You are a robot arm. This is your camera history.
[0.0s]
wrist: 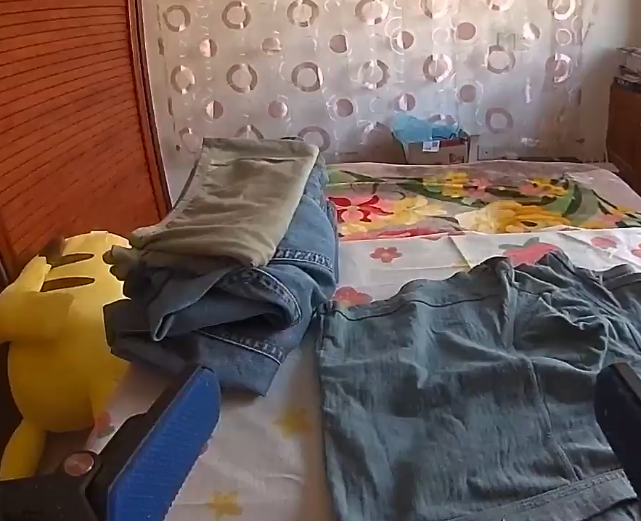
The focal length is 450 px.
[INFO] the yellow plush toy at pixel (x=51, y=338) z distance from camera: 0.52 meters
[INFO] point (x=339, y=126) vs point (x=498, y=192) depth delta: 0.84 meters
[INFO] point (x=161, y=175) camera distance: 1.39 meters
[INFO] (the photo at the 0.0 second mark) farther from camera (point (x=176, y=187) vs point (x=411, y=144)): point (x=176, y=187)
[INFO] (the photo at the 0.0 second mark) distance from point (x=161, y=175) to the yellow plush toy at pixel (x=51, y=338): 0.96 meters
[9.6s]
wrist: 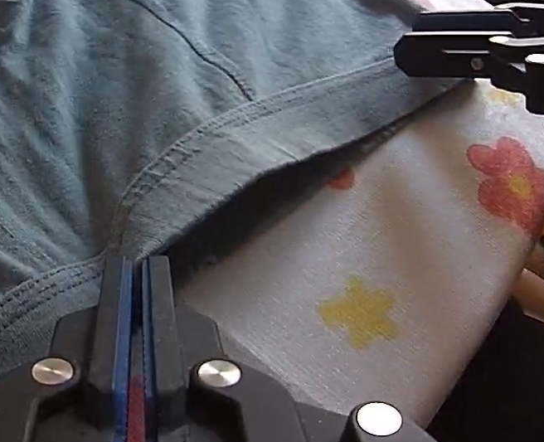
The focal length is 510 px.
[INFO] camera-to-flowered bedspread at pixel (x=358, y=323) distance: 0.16 meters
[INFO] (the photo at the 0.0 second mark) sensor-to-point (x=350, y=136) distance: 2.16 meters
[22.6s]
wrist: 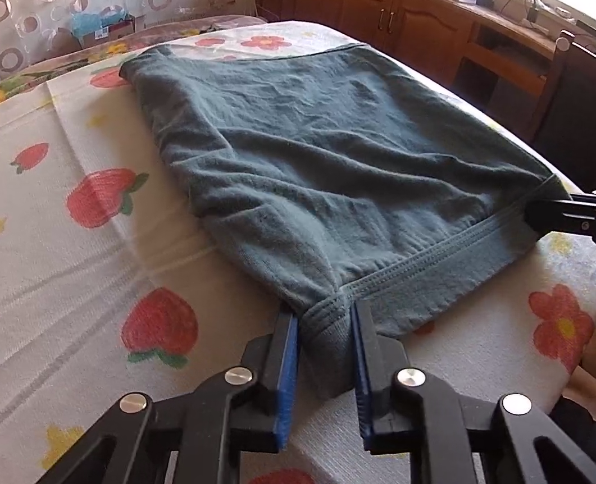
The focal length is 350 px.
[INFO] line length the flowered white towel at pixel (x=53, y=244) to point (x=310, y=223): 0.14 meters
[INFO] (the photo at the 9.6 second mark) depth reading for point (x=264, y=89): 0.20 meters
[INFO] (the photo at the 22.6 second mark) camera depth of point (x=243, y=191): 0.16 meters
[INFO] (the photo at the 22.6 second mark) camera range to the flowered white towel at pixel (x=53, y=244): 0.16 meters
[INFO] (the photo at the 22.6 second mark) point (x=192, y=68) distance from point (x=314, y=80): 0.11 meters
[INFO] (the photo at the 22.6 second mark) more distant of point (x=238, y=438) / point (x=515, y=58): point (x=515, y=58)
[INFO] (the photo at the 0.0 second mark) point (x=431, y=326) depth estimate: 0.39 meters
